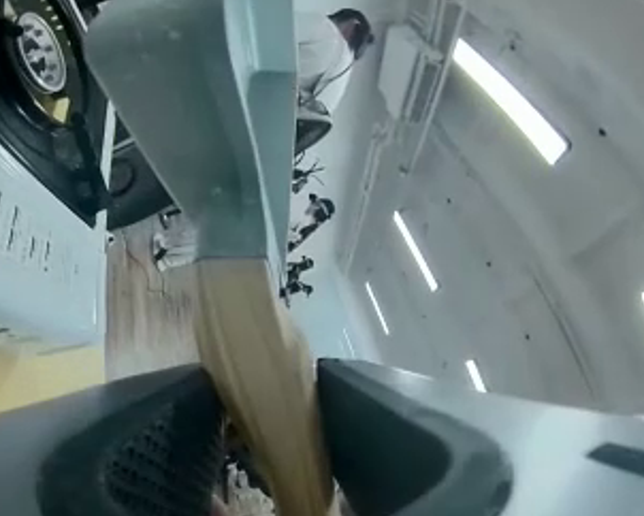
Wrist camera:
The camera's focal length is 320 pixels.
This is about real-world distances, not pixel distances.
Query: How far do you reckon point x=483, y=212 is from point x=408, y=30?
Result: About 2.30 m, straight-line.
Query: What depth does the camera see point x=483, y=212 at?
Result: Depth: 3.89 m.
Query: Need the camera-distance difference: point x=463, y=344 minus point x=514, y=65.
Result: 3.01 m, approximately.
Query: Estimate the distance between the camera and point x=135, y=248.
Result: Around 2.20 m.
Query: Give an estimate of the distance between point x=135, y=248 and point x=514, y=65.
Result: About 3.34 m.
